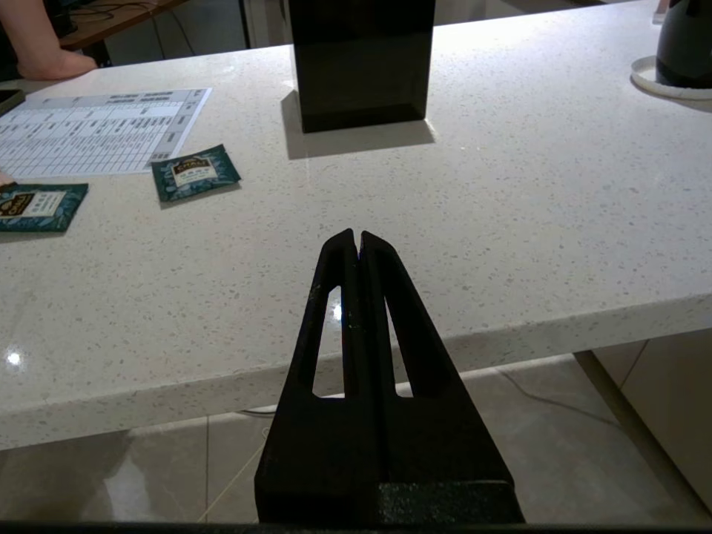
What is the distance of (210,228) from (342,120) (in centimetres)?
20.1

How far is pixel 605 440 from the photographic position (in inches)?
47.44

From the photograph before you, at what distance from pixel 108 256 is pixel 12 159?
24.7 cm

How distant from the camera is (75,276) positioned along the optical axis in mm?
349

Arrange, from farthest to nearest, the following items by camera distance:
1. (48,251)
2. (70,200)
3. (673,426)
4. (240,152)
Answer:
(673,426) → (240,152) → (70,200) → (48,251)

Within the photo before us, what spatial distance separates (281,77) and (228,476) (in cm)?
89.8

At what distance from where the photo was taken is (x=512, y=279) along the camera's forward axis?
342 millimetres

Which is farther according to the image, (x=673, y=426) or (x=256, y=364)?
(x=673, y=426)

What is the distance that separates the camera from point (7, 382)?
0.280 metres

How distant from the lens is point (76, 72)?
26.79 inches

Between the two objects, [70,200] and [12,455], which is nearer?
[70,200]

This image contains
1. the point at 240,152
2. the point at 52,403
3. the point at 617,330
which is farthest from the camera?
the point at 240,152

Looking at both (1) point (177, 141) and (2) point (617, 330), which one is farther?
(1) point (177, 141)

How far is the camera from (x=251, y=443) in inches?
45.67

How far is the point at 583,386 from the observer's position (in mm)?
1308

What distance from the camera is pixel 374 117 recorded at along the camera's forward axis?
0.513 m

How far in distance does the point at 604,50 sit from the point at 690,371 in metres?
0.678

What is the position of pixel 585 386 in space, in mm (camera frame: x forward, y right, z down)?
(1307, 595, 312)

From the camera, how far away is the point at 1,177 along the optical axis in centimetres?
44.9

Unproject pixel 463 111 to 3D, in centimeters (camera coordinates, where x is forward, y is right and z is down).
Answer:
(53.6, 11.6, -16.9)

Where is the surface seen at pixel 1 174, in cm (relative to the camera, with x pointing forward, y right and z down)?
(45.4, -35.5, -9.3)

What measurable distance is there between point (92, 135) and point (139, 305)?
31.1 centimetres

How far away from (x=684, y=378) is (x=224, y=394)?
3.374ft
